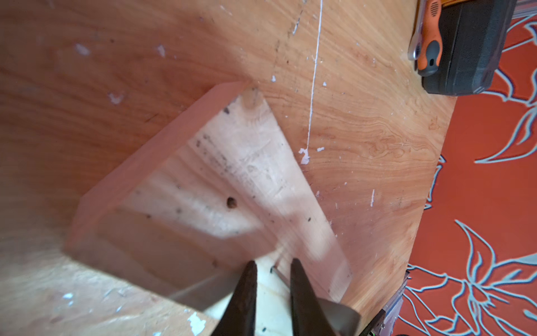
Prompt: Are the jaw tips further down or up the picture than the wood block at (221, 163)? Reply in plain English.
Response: The jaw tips are further down in the picture.

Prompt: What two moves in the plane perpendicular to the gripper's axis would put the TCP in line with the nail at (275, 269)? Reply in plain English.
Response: 0.2 cm to the right and 1.1 cm down should do it.

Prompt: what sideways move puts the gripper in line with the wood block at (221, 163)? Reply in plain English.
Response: Should be 2.0 cm to the left.

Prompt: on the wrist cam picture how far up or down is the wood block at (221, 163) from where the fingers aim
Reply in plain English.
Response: Should be 5.4 cm up.

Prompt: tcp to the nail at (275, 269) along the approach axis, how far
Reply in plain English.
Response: Approx. 0.7 cm.

